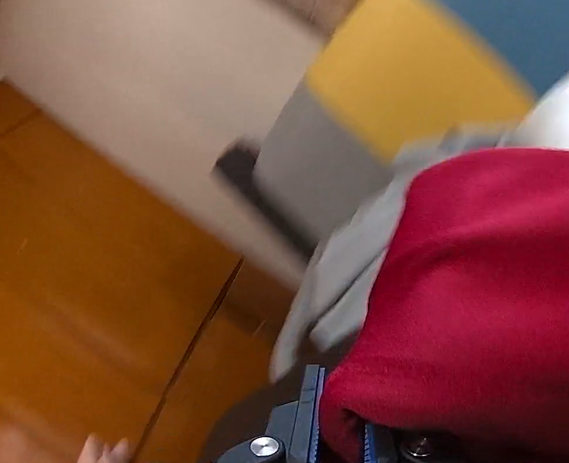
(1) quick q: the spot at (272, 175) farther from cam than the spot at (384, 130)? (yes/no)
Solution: yes
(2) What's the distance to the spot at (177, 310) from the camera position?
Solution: Its depth is about 1.324 m.
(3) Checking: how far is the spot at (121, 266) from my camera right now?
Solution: Depth: 1.285 m.
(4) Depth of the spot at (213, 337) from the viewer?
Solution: Looks like 1.336 m.
